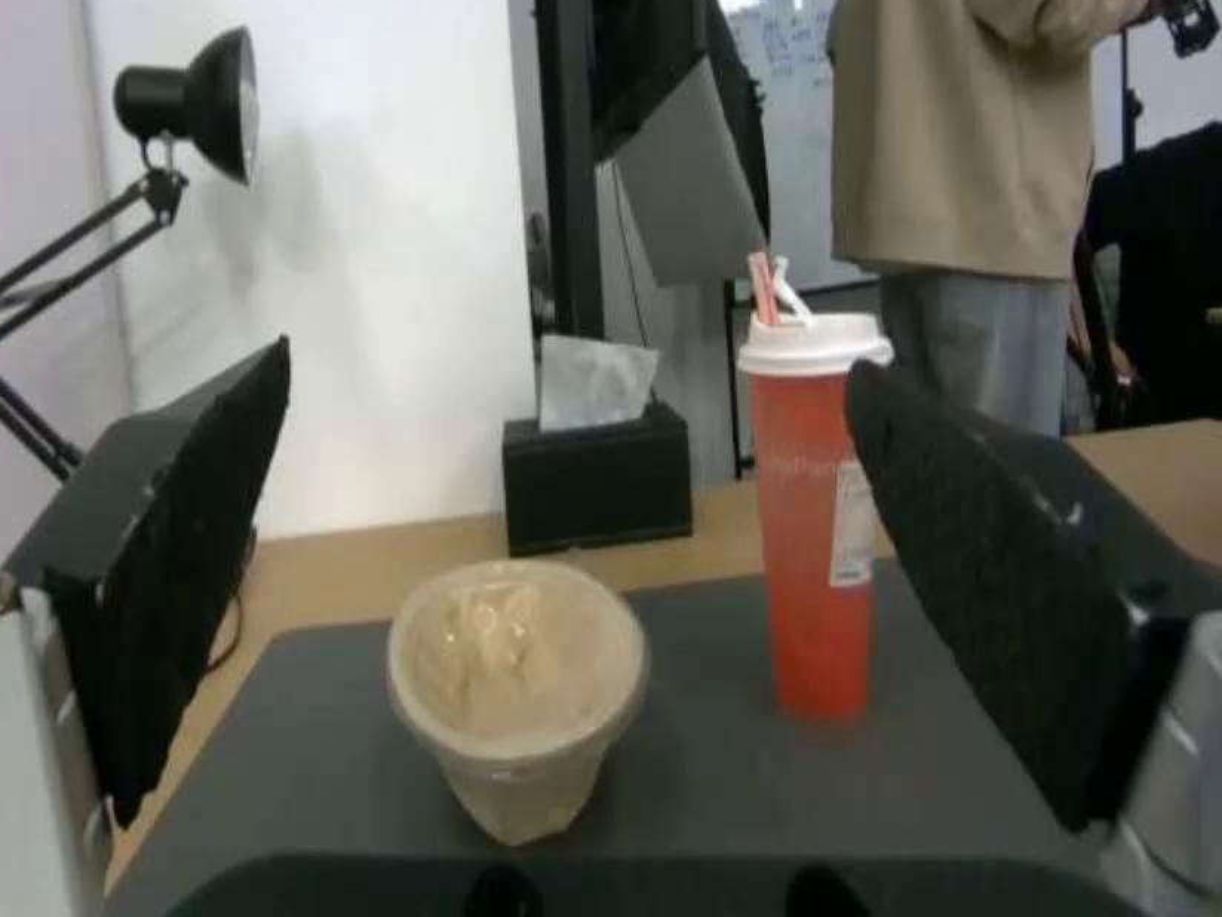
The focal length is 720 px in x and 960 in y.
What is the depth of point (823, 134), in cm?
304.0
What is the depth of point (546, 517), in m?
0.77
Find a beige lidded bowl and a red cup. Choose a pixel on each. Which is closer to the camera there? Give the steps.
Beige lidded bowl: at (519, 680), depth ~ 49.4 cm
Red cup: at (816, 523), depth ~ 43.4 cm
Compare the depths: 43.4 < 49.4
Answer: red cup
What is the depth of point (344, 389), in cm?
94.0
